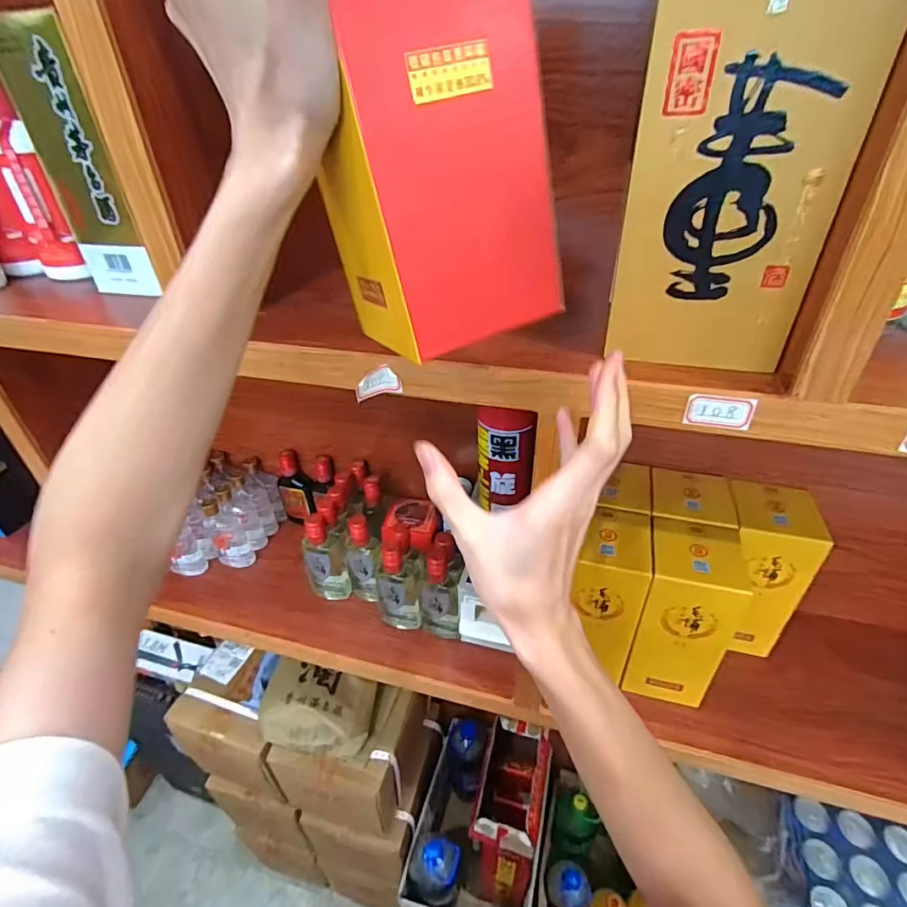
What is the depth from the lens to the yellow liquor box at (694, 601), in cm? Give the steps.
Opposite edges: (709, 524), (675, 703)
Physical span across the line of sight: about 22.8 cm
Span in pixels = sqrt((709 - 675)^2 + (703 - 524)^2) = 182 px
Focal length: about 500 px
Distance = focal length * physical span / span in pixels = 500 * 22.8 / 182 = 62.6 cm
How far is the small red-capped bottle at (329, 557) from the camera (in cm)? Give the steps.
Opposite edges: (313, 513), (334, 601)
Physical span across the line of sight: about 13.9 cm
Span in pixels = sqrt((334 - 313)^2 + (601 - 513)^2) = 90 px
Distance = focal length * physical span / span in pixels = 500 * 13.9 / 90 = 77.2 cm
